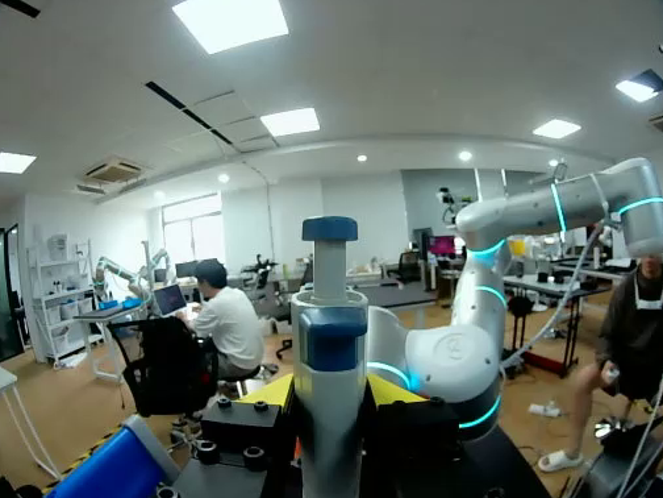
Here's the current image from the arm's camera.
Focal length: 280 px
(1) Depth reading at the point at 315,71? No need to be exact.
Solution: 2.0 metres.
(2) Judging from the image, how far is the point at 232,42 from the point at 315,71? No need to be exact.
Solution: 0.8 metres.
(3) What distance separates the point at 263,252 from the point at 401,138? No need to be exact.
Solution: 3.3 metres.
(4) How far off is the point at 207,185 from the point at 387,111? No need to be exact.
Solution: 3.4 metres.
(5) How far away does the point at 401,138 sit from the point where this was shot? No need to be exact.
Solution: 3.6 metres.
